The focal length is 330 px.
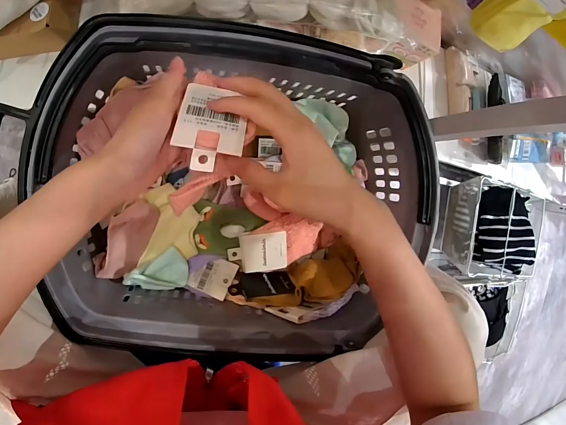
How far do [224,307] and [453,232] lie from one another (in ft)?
2.16

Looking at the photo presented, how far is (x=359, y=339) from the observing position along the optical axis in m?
0.40

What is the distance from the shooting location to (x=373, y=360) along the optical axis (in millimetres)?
326

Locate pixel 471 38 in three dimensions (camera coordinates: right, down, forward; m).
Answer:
(0.494, -0.429, 0.655)

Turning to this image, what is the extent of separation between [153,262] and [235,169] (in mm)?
227

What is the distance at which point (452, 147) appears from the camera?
27.23 inches

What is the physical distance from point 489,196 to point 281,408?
0.75 meters

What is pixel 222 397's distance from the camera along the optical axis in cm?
27.1

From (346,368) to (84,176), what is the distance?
32.4 centimetres

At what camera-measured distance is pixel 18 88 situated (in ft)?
1.54

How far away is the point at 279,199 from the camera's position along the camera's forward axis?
0.24 m

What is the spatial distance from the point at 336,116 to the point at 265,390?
0.38 m

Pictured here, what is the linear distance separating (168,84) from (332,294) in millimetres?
331

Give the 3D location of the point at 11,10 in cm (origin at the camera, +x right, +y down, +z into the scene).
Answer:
(-38.3, -32.1, 30.3)

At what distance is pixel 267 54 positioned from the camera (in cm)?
33.6

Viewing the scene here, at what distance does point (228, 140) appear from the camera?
248 millimetres

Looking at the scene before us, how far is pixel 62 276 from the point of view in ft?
1.03

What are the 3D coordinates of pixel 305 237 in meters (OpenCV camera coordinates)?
(0.031, 0.035, 0.466)
